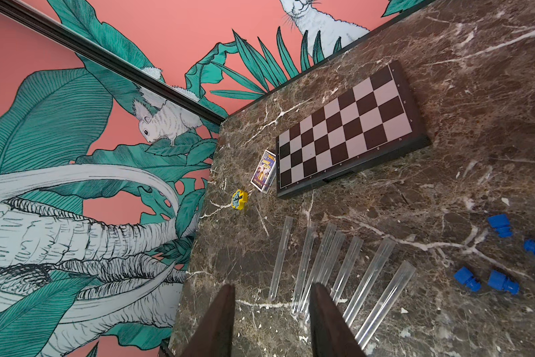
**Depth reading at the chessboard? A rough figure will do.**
37 cm.

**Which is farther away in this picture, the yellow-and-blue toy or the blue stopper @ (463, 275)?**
The yellow-and-blue toy.

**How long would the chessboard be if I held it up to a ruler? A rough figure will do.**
27 cm.

